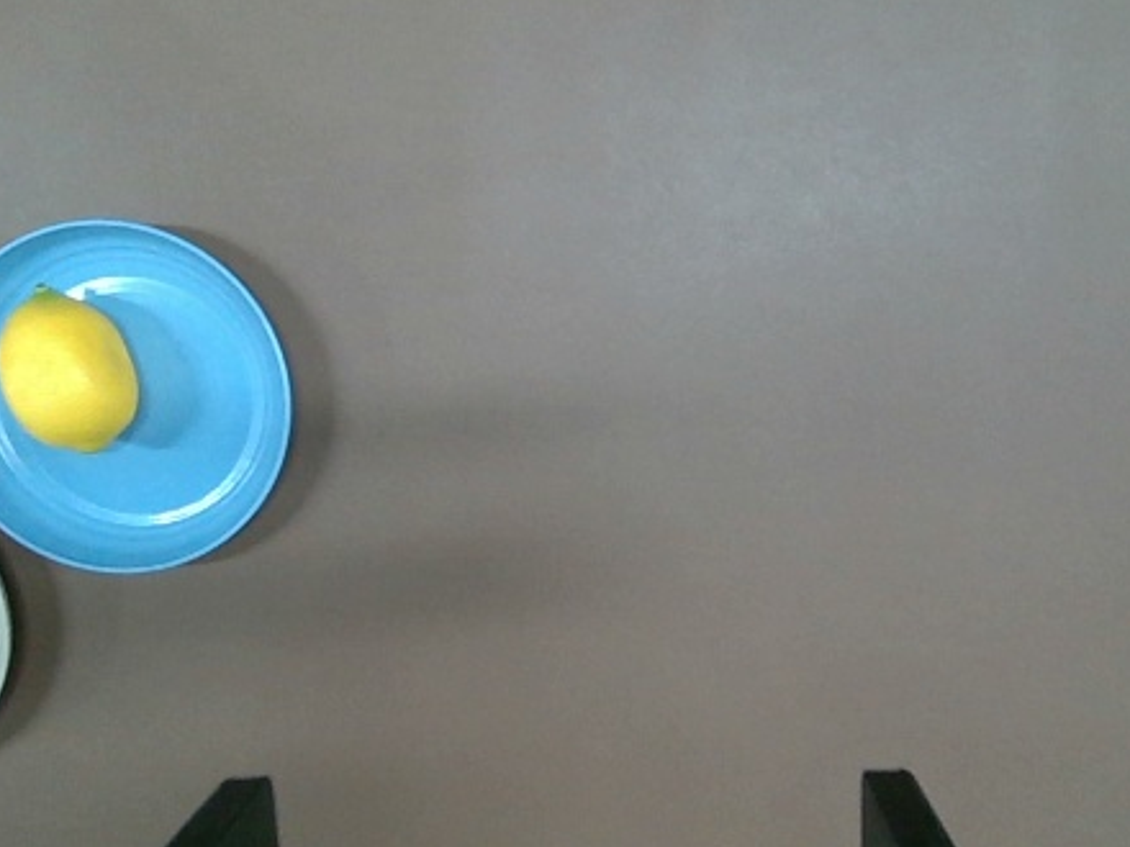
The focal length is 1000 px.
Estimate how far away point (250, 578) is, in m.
0.587
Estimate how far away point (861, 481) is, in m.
0.587
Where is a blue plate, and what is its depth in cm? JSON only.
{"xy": [196, 465], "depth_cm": 56.7}
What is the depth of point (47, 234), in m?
0.533
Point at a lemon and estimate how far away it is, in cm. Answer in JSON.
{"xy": [70, 383], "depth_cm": 50.7}
